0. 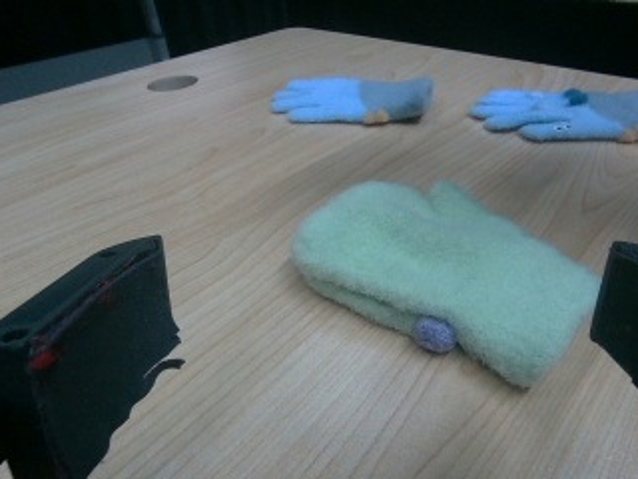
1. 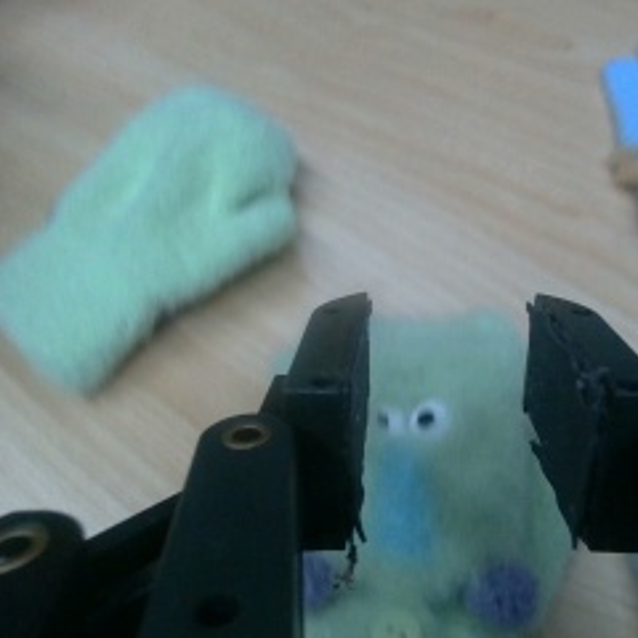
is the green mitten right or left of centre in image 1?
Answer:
left
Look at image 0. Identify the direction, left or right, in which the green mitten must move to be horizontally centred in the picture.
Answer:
left
